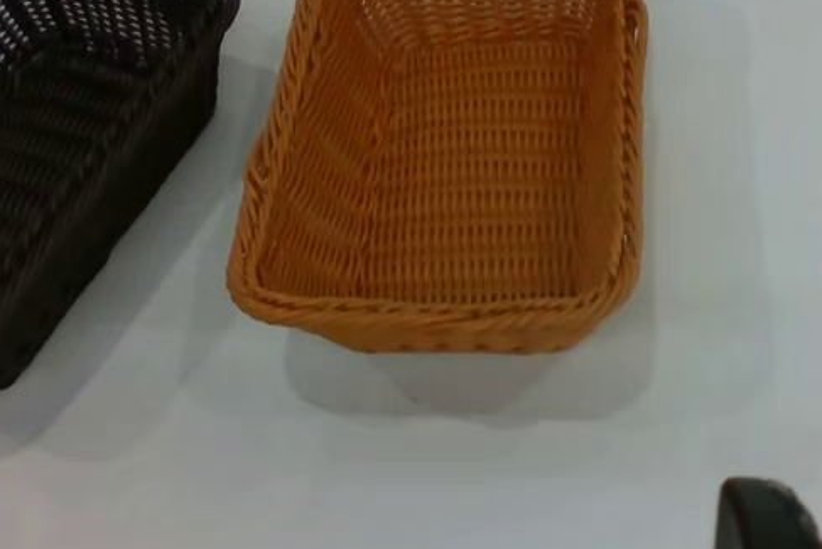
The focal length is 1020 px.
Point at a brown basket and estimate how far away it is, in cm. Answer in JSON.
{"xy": [451, 129], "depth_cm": 59.5}
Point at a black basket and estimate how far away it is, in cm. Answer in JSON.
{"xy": [63, 146], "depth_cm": 63.4}
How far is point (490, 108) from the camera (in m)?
0.60
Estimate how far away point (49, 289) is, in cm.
54.5
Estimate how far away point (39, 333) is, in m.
0.55
